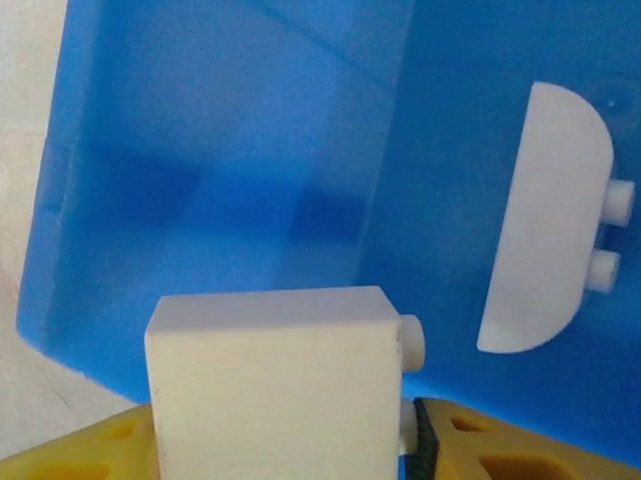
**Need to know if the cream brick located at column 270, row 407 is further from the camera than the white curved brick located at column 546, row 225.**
nope

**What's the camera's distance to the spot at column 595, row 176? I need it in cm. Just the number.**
11.4

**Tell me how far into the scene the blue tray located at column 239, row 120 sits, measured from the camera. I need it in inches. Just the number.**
4.5

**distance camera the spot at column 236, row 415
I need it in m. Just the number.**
0.079

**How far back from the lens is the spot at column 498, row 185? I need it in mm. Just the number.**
156

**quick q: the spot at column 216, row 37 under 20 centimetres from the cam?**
yep

